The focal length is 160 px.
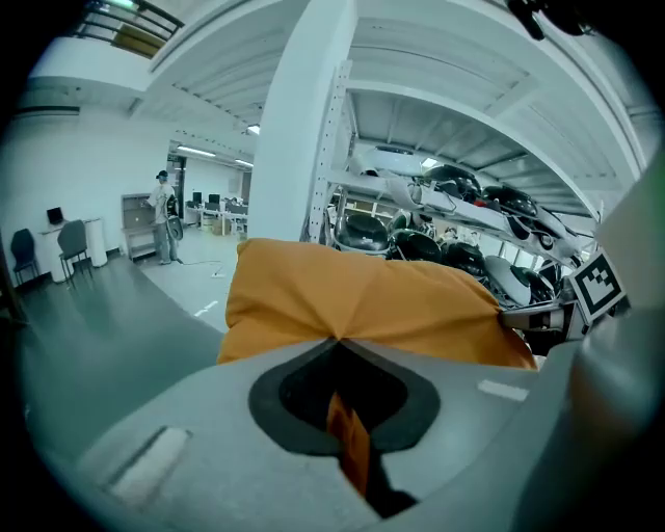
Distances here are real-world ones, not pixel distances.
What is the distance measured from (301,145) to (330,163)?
0.131 meters

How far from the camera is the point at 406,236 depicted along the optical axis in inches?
31.43

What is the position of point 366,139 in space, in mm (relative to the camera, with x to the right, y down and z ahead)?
(218, -876, 936)

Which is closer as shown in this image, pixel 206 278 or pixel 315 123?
pixel 315 123

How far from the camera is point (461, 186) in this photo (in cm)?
51.3

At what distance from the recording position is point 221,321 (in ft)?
4.660

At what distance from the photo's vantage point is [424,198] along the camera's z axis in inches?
18.49

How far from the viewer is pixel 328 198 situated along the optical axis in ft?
2.155

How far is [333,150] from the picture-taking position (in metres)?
0.534

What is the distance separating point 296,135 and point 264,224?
34.9 centimetres

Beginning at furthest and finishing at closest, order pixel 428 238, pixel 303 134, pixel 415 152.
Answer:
pixel 415 152, pixel 428 238, pixel 303 134

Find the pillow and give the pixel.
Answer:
[364,307]

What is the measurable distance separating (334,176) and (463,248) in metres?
0.780

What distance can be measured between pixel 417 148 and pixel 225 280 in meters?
2.815

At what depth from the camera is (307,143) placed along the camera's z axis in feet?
1.534

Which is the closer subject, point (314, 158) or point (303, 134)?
point (303, 134)

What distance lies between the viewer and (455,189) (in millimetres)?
485

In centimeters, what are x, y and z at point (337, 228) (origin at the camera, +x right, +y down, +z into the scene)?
(0.9, -17.4, 76.4)

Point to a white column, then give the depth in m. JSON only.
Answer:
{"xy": [295, 136], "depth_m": 0.451}
